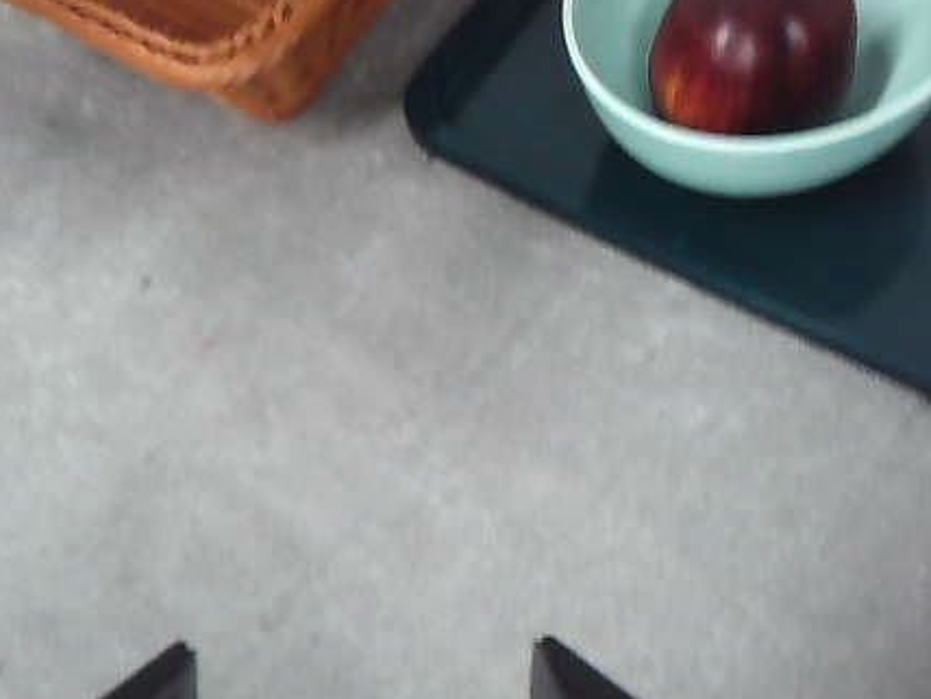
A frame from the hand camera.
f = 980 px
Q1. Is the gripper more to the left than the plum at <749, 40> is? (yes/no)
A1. yes

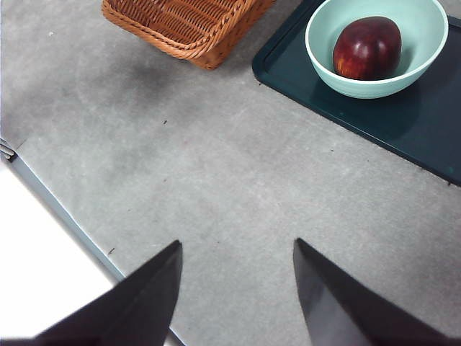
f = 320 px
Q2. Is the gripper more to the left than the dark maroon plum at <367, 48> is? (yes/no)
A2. yes

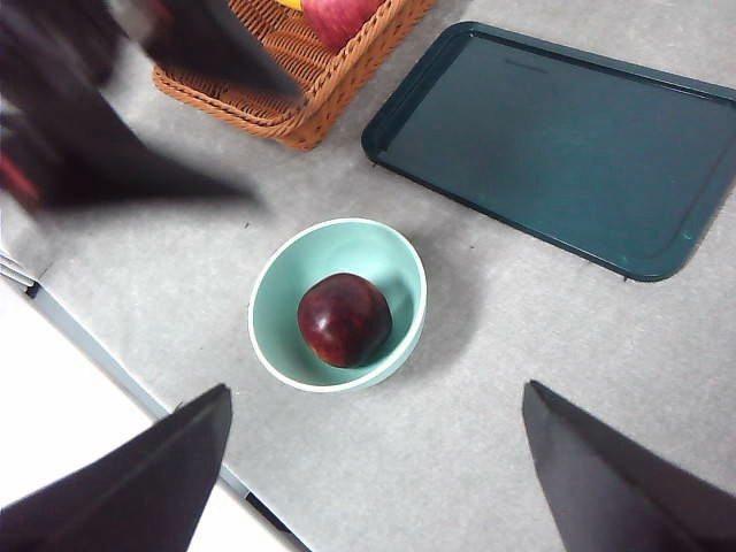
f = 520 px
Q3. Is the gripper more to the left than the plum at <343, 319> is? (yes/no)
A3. no

